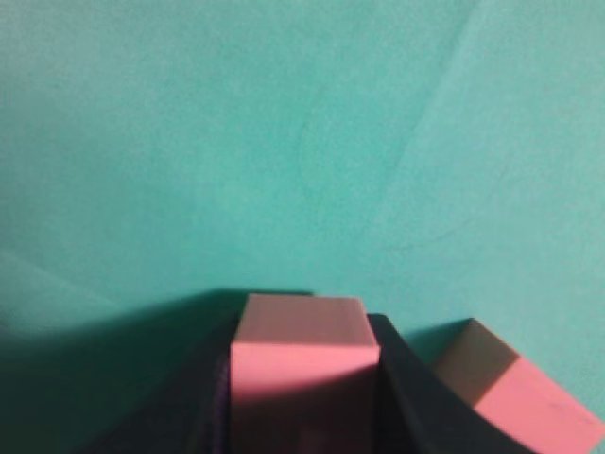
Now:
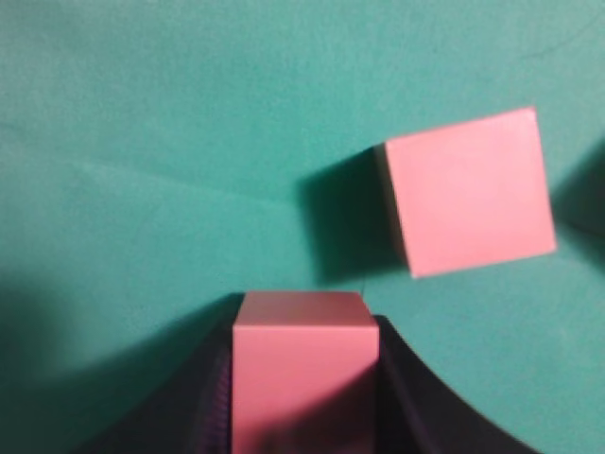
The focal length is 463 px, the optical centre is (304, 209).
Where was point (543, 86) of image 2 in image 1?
[398, 275]
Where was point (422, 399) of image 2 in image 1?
on the gripper
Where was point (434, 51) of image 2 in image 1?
[316, 224]
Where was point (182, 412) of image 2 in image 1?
on the gripper
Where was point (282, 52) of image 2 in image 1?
[184, 191]
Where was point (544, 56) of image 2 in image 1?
[404, 251]
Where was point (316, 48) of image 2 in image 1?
[215, 196]
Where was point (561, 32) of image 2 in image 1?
[421, 235]
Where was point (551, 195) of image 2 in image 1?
hidden
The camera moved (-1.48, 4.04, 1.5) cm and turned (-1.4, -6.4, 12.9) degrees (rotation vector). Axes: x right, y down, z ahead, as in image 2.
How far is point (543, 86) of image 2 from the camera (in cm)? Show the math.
Match in image 1: (398, 275)
Lens distortion: small
Corrected for the turn = (398, 275) rotated by (1.4, 6.4, -12.9) degrees = (464, 236)
Parallax in y = 236 - 86 = 150 px
Pixels from centre = 236 - 209 = 27 px
Depth = (focal length * move down - pixels from centre * move ahead) / parallax = (463 * 4.04 - 27 * 1.5) / 150 = (1870.52 - 40.5) / 150 = 1830.02 / 150 = 12.2 cm
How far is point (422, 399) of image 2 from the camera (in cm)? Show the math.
Match in image 1: it moves with the camera, so can't triangulate
Depth ~ 7.9 cm
